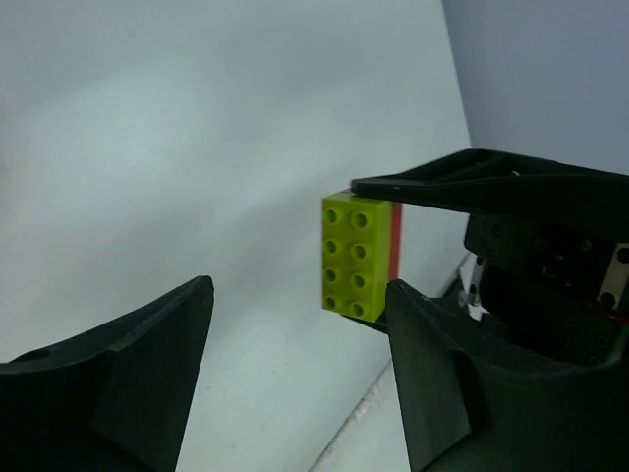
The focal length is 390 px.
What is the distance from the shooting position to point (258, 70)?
0.366m

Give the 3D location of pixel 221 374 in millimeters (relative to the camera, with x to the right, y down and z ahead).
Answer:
(-85, 126, 365)

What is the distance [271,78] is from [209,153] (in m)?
0.105

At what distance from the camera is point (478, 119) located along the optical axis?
0.685m

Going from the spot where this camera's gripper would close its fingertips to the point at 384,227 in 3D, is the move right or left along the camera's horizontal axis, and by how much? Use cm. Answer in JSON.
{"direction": "right", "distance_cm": 4.3}

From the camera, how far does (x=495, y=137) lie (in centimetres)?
68.3

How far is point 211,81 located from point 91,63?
0.312ft

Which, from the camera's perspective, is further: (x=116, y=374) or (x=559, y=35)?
(x=559, y=35)

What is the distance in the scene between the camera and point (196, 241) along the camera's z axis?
1.103 feet

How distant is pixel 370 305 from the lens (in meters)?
0.202

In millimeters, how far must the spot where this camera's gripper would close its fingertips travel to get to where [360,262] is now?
57

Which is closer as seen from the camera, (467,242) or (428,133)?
(467,242)

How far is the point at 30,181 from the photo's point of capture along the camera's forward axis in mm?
251

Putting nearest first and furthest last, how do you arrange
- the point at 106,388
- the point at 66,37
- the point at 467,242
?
the point at 106,388 < the point at 467,242 < the point at 66,37

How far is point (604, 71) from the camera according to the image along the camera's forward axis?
1.768 feet

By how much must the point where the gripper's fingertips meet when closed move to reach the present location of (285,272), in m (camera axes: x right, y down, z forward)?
(-0.021, 0.016, 0.260)

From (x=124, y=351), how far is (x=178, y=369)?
0.035 m

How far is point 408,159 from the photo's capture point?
55.0 centimetres

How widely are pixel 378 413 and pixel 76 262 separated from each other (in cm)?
44.7

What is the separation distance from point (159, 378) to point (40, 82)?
0.249m

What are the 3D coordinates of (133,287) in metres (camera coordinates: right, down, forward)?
(-0.140, 0.036, 0.302)

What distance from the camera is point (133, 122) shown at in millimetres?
292

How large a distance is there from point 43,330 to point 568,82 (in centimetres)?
71.8

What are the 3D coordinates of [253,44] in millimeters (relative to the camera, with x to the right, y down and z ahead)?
(-54, -186, 359)

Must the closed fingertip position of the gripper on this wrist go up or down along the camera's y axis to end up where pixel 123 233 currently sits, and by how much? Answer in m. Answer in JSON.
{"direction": "up", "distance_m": 0.023}

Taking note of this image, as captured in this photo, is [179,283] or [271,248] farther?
[271,248]

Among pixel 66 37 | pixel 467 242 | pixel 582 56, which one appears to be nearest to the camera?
pixel 467 242
